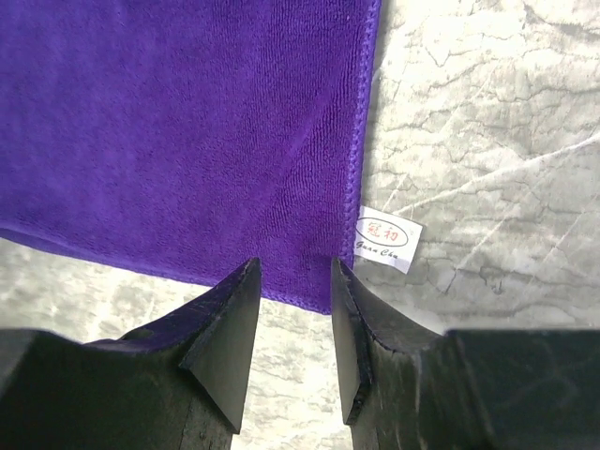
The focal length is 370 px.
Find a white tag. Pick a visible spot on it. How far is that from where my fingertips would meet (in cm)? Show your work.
Where the fingertips would meet: pixel (294, 268), depth ~ 14.9 cm
White tag: pixel (386, 239), depth ~ 16.5 cm
Forward = object depth - fingertip depth = 16.5 - 14.9 = 1.6 cm
Right of the fingertips ~ 4.1 cm
Down from the fingertips ~ -1.1 cm
Distance = sqrt(forward**2 + right**2 + down**2) = sqrt(1.6**2 + 4.1**2 + (-1.1)**2) = 4.5 cm
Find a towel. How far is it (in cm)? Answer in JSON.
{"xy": [182, 136], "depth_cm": 17.9}
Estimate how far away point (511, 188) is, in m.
0.143
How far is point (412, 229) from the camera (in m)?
0.160
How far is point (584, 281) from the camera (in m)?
0.142
